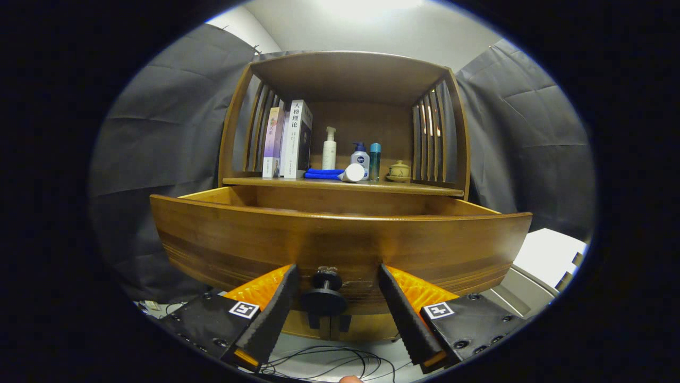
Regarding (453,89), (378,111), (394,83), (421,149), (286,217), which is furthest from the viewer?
(378,111)

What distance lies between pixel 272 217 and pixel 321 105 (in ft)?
2.164

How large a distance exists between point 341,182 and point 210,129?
88.4cm

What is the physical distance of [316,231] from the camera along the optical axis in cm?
13.7

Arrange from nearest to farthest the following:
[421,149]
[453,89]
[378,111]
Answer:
[453,89] → [421,149] → [378,111]

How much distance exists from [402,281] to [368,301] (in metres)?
0.065

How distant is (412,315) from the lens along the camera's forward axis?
0.218 ft

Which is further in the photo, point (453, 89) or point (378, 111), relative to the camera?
point (378, 111)

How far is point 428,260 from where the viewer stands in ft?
0.463

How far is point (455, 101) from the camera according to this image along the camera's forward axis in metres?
0.294

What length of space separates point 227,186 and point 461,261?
43.4 cm

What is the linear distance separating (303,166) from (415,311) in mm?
516

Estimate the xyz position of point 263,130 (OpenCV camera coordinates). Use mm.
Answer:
(-248, -241, 455)

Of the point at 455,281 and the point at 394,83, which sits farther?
the point at 394,83

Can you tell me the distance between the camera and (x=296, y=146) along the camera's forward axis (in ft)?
1.460

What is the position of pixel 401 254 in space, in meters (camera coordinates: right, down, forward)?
(0.050, 0.056, 0.140)

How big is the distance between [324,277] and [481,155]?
4.106 feet

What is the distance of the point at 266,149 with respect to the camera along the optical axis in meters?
0.437

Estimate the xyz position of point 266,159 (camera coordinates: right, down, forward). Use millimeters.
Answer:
(-217, -124, 441)

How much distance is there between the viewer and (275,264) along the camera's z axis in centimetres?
14.3

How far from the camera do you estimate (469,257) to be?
14.1cm

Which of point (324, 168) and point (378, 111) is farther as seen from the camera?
point (378, 111)

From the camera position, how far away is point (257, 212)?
136 millimetres
